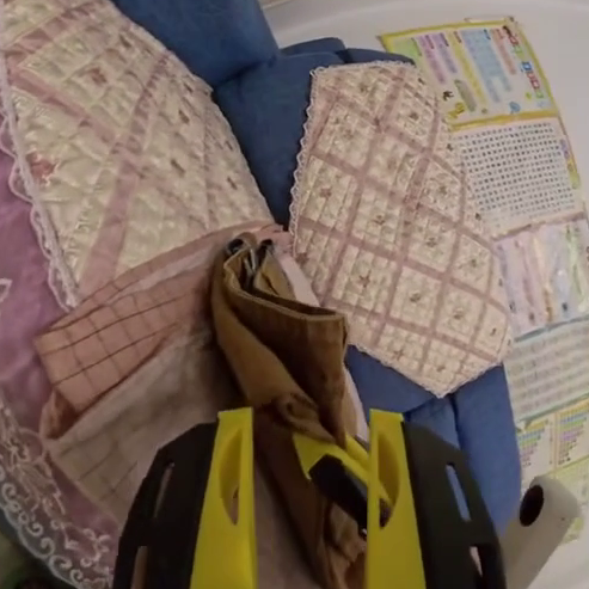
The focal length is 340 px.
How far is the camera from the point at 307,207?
4.333 feet

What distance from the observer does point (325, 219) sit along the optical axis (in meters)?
1.34

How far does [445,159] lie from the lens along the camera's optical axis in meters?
1.54

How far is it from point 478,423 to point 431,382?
0.57m

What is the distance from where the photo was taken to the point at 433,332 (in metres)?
1.58

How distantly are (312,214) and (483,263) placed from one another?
991 millimetres

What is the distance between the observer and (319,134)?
4.177ft

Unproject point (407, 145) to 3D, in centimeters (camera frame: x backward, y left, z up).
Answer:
(-143.8, -47.4, 68.9)

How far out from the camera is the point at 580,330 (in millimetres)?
2038

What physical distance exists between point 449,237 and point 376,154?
0.53 m

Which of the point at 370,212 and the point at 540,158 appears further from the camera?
the point at 540,158

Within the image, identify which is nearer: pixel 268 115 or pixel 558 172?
pixel 268 115

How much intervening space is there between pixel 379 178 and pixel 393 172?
83 mm

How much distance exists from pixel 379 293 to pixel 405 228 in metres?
0.31

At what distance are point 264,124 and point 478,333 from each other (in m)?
1.47

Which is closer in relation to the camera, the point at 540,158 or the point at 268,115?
the point at 268,115

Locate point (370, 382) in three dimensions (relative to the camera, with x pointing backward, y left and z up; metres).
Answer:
(-1.577, -0.374, -0.416)

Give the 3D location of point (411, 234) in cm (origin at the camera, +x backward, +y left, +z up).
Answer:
(-147.4, -50.4, 28.4)

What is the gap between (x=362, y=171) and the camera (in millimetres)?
1350

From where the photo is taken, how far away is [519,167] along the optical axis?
200.9cm

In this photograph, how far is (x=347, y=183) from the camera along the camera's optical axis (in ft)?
4.37
